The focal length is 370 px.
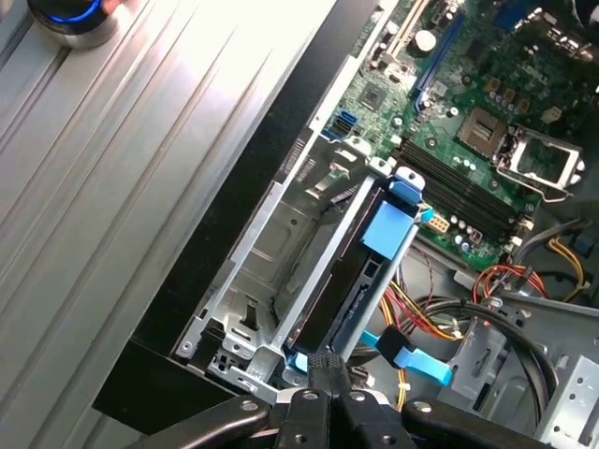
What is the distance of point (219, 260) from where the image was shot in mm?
172

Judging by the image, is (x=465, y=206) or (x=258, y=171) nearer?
(x=258, y=171)

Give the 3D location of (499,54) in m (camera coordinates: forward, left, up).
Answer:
(0.364, -0.199, 0.174)

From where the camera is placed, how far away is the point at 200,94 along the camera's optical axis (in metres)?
0.347

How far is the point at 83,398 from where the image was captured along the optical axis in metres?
0.327

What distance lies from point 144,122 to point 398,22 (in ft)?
0.837

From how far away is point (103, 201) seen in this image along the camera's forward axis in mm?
333

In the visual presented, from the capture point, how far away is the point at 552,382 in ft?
0.791

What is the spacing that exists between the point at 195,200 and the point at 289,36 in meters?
0.184

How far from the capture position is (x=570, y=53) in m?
0.369

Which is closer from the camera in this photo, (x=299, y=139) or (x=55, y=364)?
(x=299, y=139)

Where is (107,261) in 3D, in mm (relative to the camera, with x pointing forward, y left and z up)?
(333, 174, -29)

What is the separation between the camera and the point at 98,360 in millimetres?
330

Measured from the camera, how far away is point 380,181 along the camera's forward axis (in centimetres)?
20.3

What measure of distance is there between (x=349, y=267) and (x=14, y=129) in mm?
325

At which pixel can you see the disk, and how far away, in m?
(351,285), 0.201 m

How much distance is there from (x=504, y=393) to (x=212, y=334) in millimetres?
301
